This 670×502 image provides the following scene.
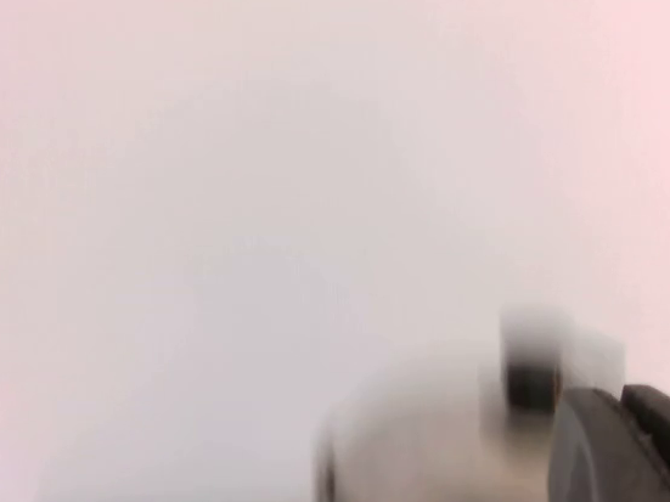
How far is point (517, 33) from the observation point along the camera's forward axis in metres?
0.49

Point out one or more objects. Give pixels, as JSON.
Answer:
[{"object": "pot", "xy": [427, 452]}]

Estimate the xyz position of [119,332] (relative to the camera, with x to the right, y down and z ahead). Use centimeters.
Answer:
(-15.8, 6.0, 54.0)

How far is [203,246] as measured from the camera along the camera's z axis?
1.724ft

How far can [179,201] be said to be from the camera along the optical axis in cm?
51.8

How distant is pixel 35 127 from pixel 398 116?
0.25m

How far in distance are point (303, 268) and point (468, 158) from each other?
140 mm

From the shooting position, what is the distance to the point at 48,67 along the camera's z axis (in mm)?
497

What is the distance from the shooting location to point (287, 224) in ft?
1.71

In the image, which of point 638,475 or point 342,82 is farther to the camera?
point 342,82

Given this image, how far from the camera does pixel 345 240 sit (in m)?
0.52

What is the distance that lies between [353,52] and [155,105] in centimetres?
13.9

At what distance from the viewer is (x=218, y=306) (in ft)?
1.76

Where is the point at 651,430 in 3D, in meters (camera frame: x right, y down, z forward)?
(0.041, 0.023, 0.097)

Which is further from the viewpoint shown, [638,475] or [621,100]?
[621,100]

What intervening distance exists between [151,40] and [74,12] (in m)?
0.05

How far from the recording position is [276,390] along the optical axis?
0.55 m

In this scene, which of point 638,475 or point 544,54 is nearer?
point 638,475
